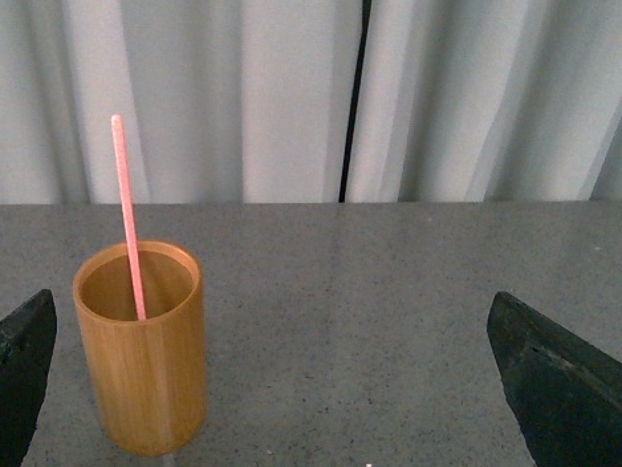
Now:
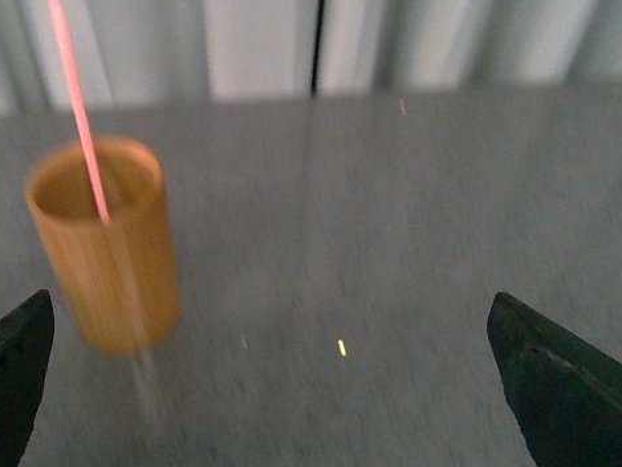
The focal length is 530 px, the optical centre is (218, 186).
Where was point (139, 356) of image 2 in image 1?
[163, 459]
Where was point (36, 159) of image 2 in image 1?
[74, 250]
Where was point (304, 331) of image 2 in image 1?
[330, 443]
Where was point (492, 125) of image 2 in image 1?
[520, 239]
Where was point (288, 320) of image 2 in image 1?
[314, 431]
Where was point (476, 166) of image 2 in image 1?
[504, 280]
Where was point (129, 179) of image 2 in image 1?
[166, 280]
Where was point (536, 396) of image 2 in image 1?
on the gripper
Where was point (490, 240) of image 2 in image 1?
hidden
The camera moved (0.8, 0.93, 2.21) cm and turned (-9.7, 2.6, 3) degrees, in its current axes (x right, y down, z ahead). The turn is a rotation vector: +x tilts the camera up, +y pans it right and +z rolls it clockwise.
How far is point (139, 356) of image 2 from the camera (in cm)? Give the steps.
In image 1: (163, 459)
Lens distortion: small
With the camera's turn undone = (163, 459) rotated by (9.7, -2.6, -3) degrees = (154, 358)
Disparity in x = 154 - 139 = 15 px
Pixels from centre = 154 - 218 = -64 px
Depth = (focal length · move right - pixels from centre · move ahead) / disparity = (530 · 0.8 - (-64) · 2.21) / 15 = (424 - (-141.44)) / 15 = 565.44 / 15 = 37.7 cm
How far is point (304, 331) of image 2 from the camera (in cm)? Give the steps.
In image 1: (330, 443)
Lens distortion: small
With the camera's turn undone = (330, 443) rotated by (9.7, -2.6, -3) degrees = (309, 333)
Disparity in x = 309 - 304 = 5 px, too small to triangulate
Estimated depth ≈ 37.9 cm
